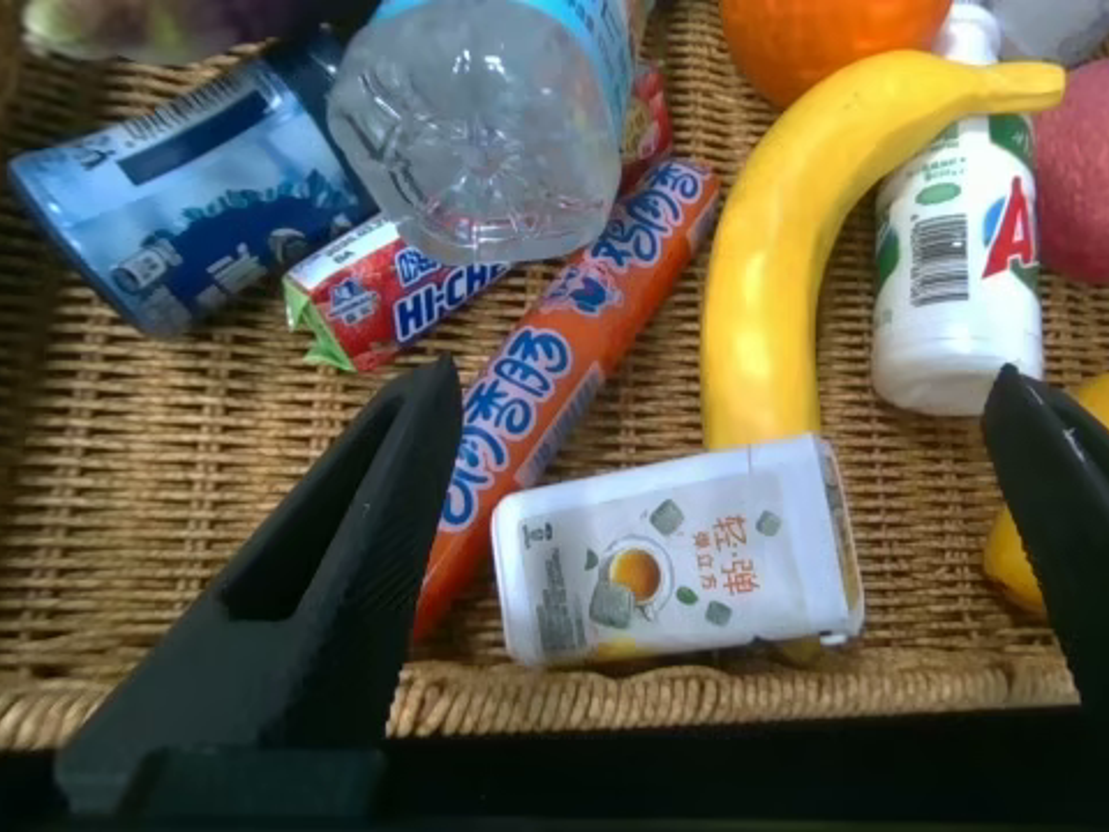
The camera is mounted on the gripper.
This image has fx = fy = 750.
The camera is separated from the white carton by 165 mm.
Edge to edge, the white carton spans 41 mm.
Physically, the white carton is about 79 mm in length.
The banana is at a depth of 214 mm.
